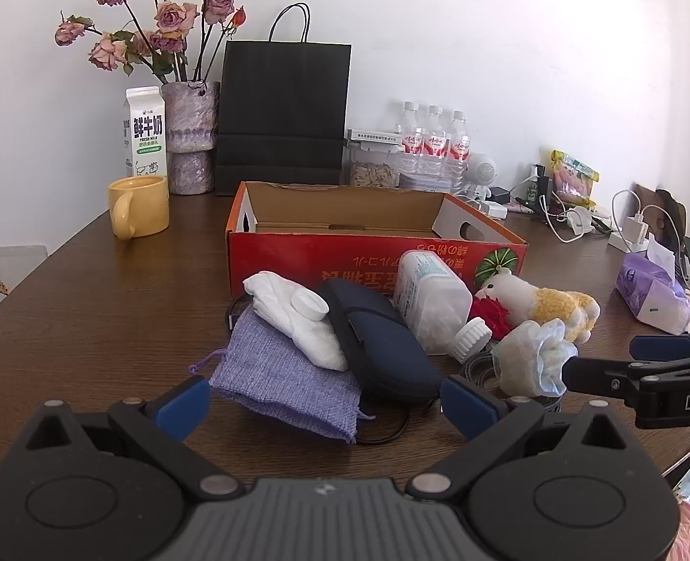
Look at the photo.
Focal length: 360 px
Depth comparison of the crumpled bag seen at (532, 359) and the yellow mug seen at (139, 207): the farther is the yellow mug.
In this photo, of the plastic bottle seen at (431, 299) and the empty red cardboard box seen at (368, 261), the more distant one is the empty red cardboard box.
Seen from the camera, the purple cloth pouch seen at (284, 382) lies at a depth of 0.204 meters.
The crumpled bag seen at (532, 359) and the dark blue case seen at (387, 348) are 0.104 meters apart.
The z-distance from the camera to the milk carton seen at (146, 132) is 0.572 meters.
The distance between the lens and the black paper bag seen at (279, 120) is 0.663 meters.
